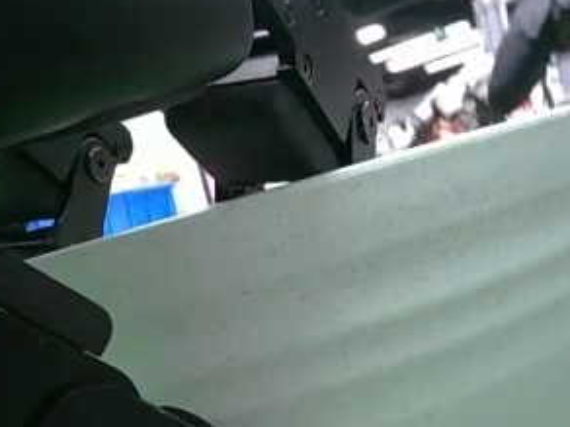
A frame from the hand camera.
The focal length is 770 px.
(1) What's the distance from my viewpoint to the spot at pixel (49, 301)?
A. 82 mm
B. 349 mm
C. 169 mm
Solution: A.
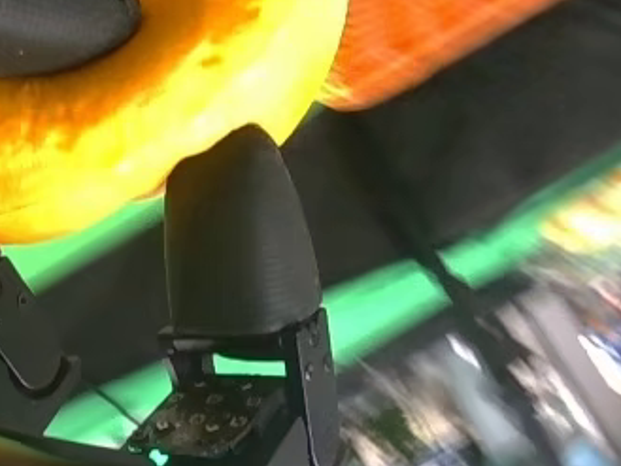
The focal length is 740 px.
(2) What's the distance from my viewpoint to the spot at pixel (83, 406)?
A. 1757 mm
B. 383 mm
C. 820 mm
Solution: C.
